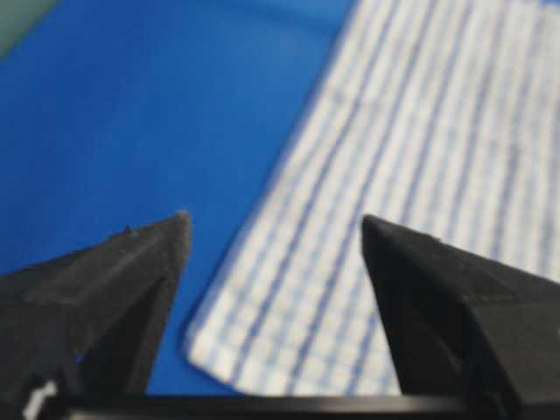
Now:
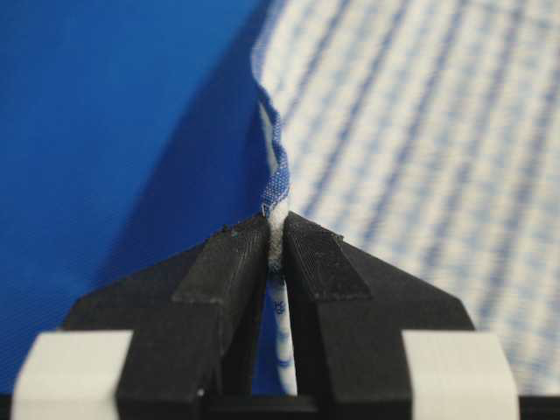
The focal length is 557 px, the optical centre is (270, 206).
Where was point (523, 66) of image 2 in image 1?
[481, 173]
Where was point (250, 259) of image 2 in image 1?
on the gripper
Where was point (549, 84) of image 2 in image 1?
[499, 188]
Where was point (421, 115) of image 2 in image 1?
[403, 210]
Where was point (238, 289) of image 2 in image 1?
on the gripper
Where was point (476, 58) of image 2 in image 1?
[444, 168]
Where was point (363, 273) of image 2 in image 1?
on the gripper
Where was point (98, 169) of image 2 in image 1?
hidden
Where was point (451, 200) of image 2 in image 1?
hidden
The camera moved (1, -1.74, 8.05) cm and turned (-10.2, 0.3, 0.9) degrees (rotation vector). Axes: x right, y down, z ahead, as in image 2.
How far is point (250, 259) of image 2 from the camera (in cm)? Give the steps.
Same point in image 1: it moves with the camera, so can't triangulate
Depth by eye ≈ 12.0 cm
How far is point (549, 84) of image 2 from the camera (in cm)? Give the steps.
Same point in image 1: (499, 188)
Lens distortion: small
With the camera's turn undone = (499, 188) rotated by (10.2, -0.3, -0.9) degrees = (500, 84)
Parallax in x = 500 - 549 = -49 px
Pixels from centre = 500 - 270 = 230 px
Depth = (focal length · move right - pixels from centre · move ahead) / parallax = (557 · 1 - 230 · 8.05) / (-49) = (557 - 1851.5) / (-49) = -1294.5 / (-49) = 26.4 cm
